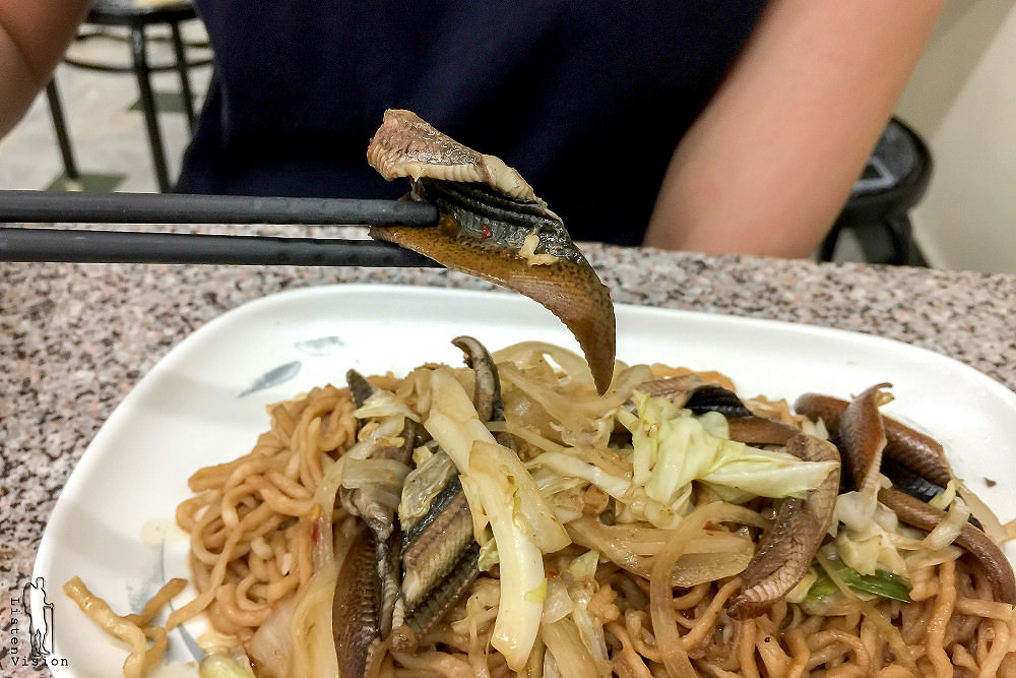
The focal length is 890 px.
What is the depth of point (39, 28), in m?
0.828
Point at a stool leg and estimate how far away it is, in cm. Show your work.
Pixel: (148, 105)
Edges: (134, 25), (165, 190)
Size in the image = sqrt((165 - 134)^2 + (190 - 25)^2) = 168 px
Real size: about 29.9 cm
Distance from the camera = focal length * real size / size in the image = 890 * 29.9 / 168 = 158.4 cm
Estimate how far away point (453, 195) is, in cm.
47.0
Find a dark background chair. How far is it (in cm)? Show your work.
Pixel: (886, 199)
Edges: (865, 259), (911, 129)
Size in the image = sqrt((911 - 865)^2 + (259 - 129)^2) = 138 px
Real size: about 18.4 cm
Distance from the camera = focal length * real size / size in the image = 890 * 18.4 / 138 = 118.7 cm
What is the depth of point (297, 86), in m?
0.836
